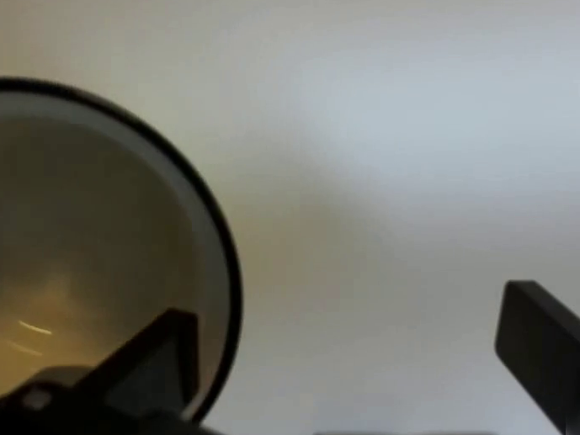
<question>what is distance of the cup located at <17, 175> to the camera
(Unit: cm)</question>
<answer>18.8</answer>
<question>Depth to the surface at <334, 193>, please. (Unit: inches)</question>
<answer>9.1</answer>
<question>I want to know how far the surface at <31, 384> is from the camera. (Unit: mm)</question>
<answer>104</answer>
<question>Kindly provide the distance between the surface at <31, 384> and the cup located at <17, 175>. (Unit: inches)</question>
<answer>4.1</answer>
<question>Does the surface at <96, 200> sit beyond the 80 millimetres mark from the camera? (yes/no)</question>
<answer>yes</answer>
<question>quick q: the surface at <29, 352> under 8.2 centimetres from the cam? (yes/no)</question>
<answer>no</answer>
